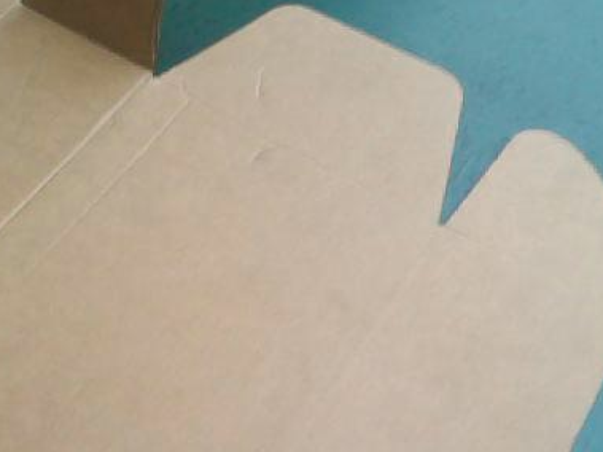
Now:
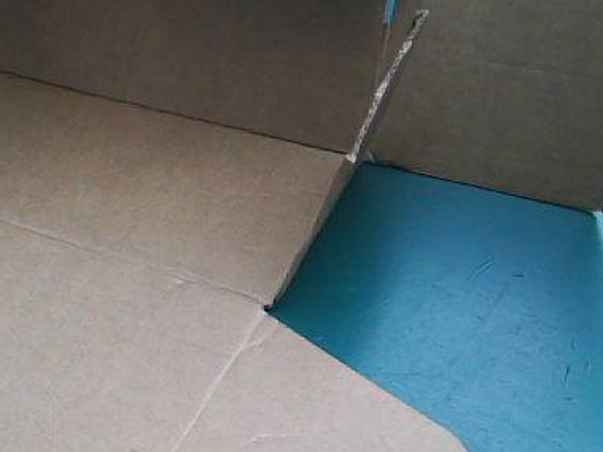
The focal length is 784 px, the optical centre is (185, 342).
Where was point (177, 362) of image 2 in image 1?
[69, 422]
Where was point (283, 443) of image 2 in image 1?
out of view
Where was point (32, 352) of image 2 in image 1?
out of view
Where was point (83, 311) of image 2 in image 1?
out of view
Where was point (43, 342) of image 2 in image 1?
out of view
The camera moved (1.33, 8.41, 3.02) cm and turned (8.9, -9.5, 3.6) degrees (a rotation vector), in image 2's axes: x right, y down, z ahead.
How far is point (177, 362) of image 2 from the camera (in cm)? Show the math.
Same point in image 1: (69, 422)
Lens distortion: small
With the camera's turn undone = (69, 422) rotated by (-8.9, 9.5, -3.6) degrees = (208, 550)
Disparity in y = 550 - 362 = 188 px
Pixels from centre = 550 - 342 = 208 px
Depth = (focal length · move down - pixels from centre · move ahead) / disparity = (784 · 8.41 - 208 · 3.02) / 188 = (6593.44 - 628.16) / 188 = 5965.28 / 188 = 31.7 cm
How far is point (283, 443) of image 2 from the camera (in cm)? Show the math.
Same point in image 1: out of view, so can't triangulate
Depth by eye ≈ 28.9 cm
